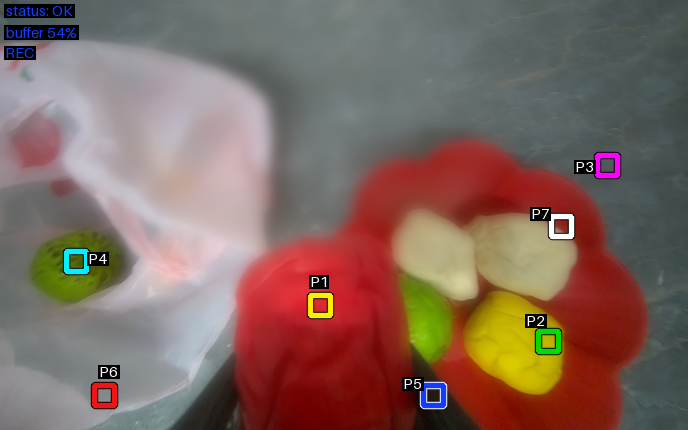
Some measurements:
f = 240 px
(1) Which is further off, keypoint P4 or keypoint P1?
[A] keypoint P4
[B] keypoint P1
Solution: A
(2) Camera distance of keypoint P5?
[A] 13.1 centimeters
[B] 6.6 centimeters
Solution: B
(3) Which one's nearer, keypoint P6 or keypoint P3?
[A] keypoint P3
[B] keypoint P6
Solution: B
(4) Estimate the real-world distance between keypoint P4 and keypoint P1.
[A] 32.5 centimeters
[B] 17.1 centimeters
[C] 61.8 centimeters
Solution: A
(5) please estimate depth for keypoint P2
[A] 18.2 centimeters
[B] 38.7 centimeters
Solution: A
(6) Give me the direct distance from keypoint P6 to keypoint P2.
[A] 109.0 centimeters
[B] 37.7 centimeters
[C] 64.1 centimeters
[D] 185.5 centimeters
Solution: B
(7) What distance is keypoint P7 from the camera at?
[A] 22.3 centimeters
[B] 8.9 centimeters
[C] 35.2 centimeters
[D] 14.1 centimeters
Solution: A
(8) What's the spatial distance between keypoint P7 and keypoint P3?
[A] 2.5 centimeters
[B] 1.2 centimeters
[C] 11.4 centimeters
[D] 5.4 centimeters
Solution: C
